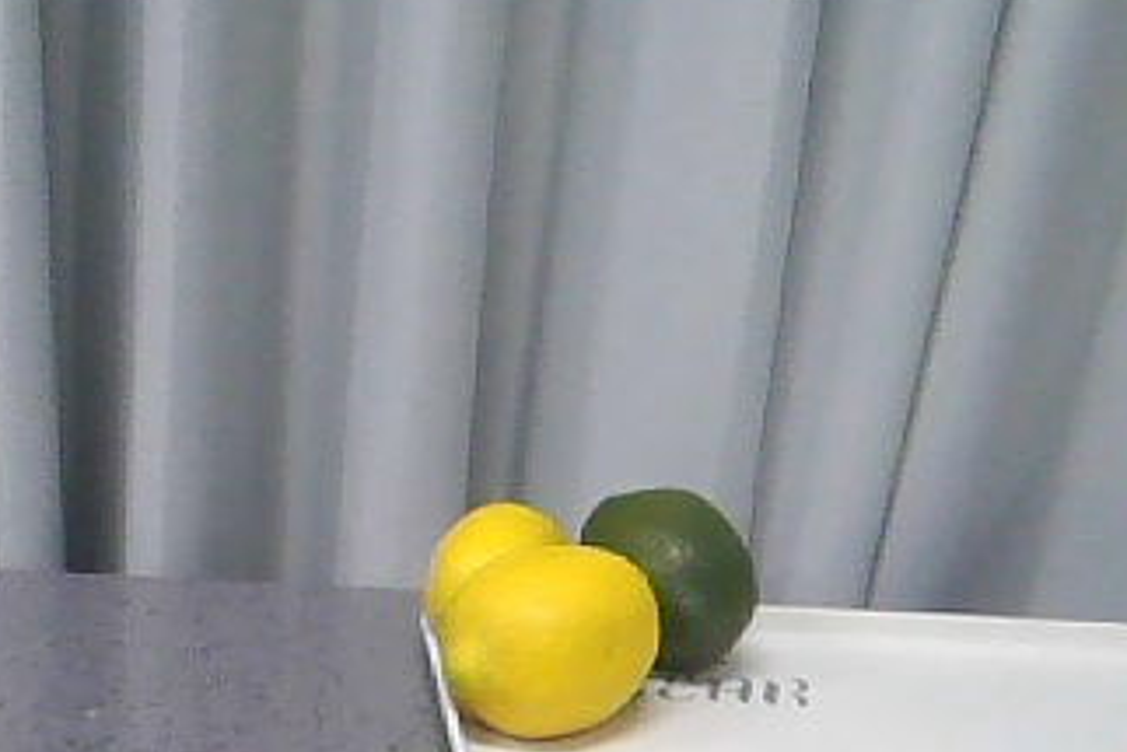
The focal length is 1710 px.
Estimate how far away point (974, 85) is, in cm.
71.2
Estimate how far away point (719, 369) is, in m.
0.73
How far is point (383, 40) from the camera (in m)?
0.70
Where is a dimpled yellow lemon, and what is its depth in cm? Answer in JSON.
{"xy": [551, 631], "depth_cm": 55.0}
